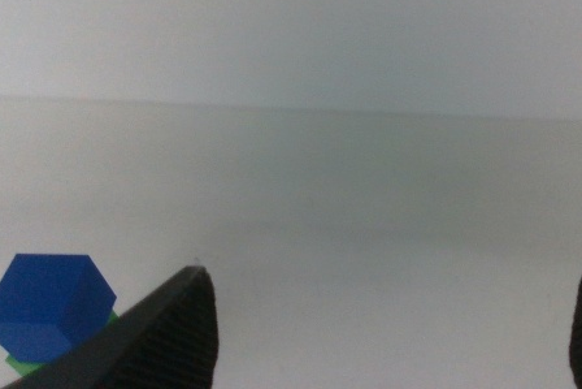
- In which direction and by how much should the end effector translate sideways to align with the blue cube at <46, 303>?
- 7.5 inches left.
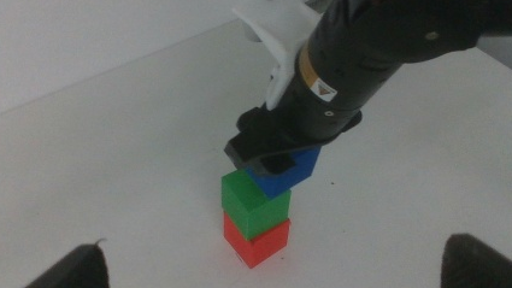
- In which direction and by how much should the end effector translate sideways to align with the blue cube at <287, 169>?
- 0.9 inches right.
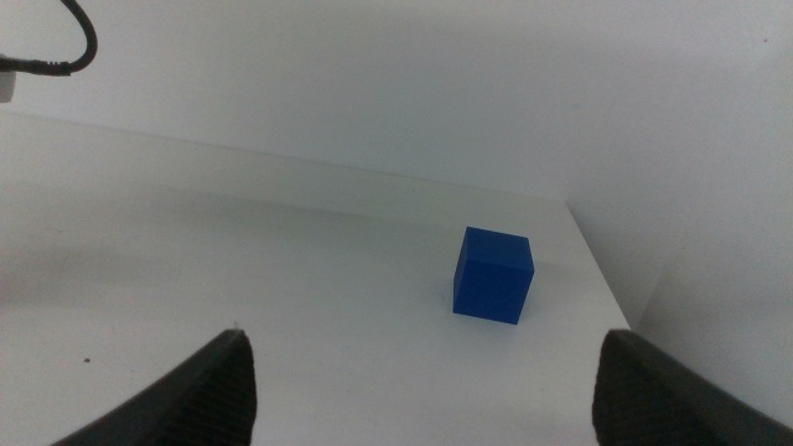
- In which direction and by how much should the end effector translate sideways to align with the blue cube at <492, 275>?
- 2.4 inches right.
